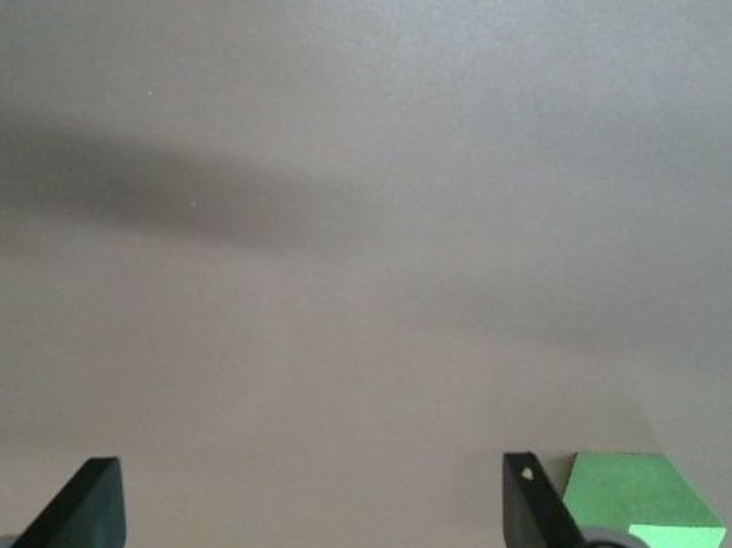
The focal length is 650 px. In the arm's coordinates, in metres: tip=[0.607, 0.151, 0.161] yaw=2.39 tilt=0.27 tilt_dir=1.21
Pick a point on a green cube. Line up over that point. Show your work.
Green cube: at (632, 492)
Where the gripper would land: (295, 231)
Gap right in the image ≈ 0.184 m
Gap up in the image ≈ -0.160 m
Image right, in the arm's axes = (cos(yaw), sin(yaw)) = (cos(2.39), sin(2.39)) = (-0.731, 0.683)
Image up, in the arm's axes = (-sin(yaw), cos(yaw)) = (-0.683, -0.731)
Move = gap right · image right + gap up · image up = 0.184 · (-0.731, 0.683) + (-0.160) · (-0.683, -0.731) = (-0.025, 0.243) m
Target = tip + move = (0.607, 0.151) + (-0.025, 0.243) = (0.582, 0.394) m
Length of the move = √((-0.025)² + 0.243²) = 0.244 m
Already lined up (within 0.02 m)? 0.244 ≥ 0.02, so no
